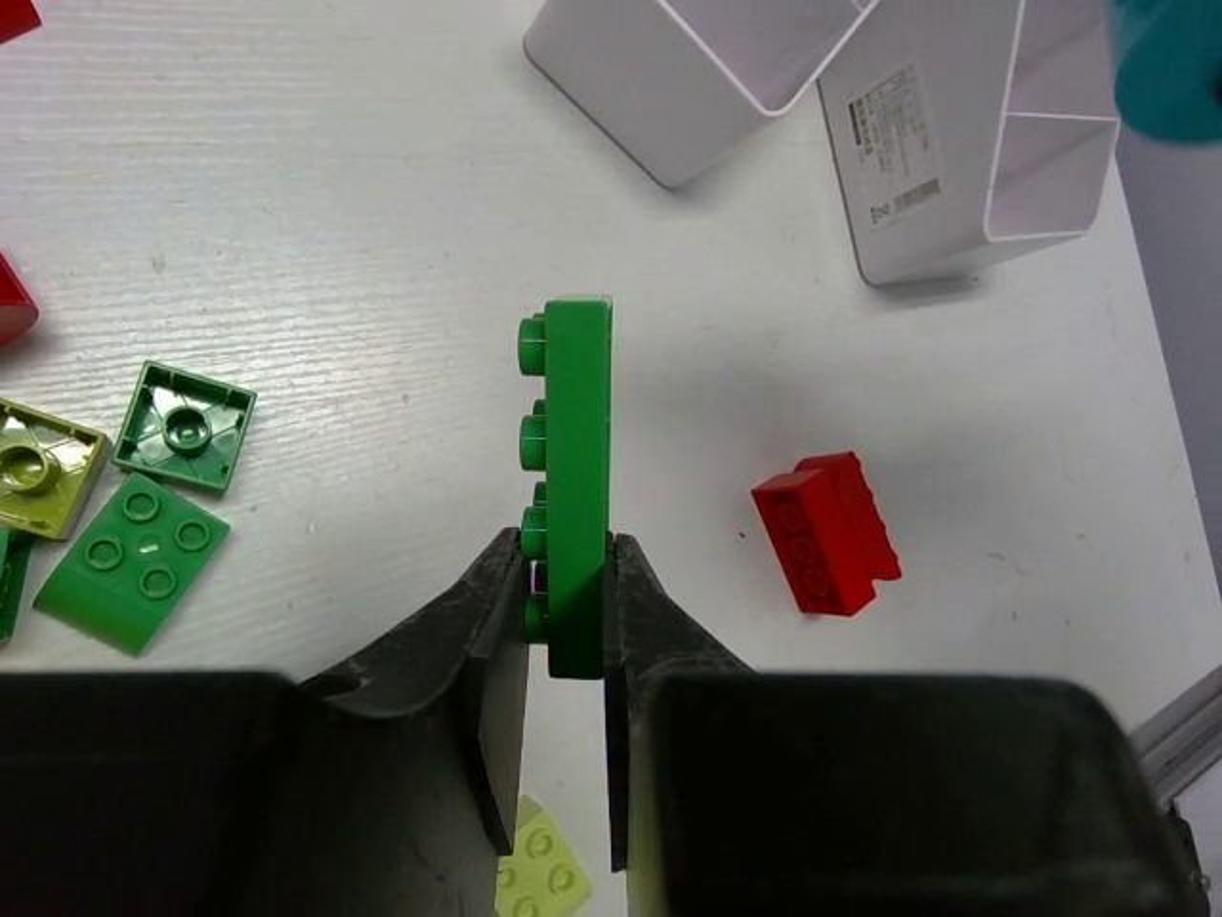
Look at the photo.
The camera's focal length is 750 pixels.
Someone wants to drag the green tile at (130, 560) to the red brick at (825, 535). Do they drag it right or left in the picture?
right

If the red brick at (825, 535) is the reference, is the green plate at (573, 478) farther from the camera or closer?
closer

Which is it for the green tile at (130, 560) to reach the green plate at (573, 478): farther from the camera, or closer to it?
closer

Versus the green tile at (130, 560), is the green plate at (573, 478) further right or further left in the image?
right

Please say whether the green tile at (130, 560) is too wide for gripper fingers that open to 2 cm. Return a boolean.
true

